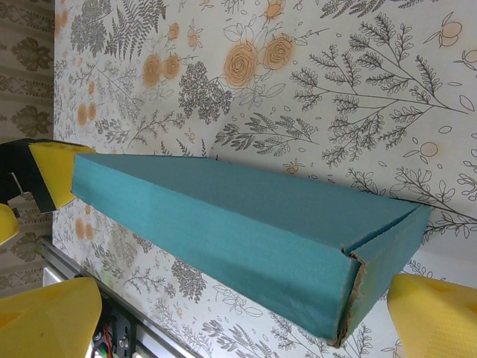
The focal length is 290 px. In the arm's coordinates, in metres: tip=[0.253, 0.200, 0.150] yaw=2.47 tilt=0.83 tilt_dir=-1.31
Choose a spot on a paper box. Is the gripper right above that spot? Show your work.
Paper box: at (314, 250)
Going straight down, the gripper lands at: (254, 285)
Error right in the image ≈ 0.022 m
Error up in the image ≈ 0.015 m
Image right, in the arm's axes = (cos(yaw), sin(yaw)) = (cos(2.47), sin(2.47)) = (-0.783, 0.622)
Image up, in the arm's axes = (-sin(yaw), cos(yaw)) = (-0.622, -0.783)
Move = error right × image right + error up × image up = 0.022 × (-0.783, 0.622) + 0.015 × (-0.622, -0.783) = (-0.027, 0.002) m
New position = tip + move = (0.253, 0.200) + (-0.027, 0.002) = (0.226, 0.202) m
Length of the move = √((-0.027)² + 0.002²) = 0.027 m
Lined up (within 0.02 m)? 0.027 ≥ 0.02, so no
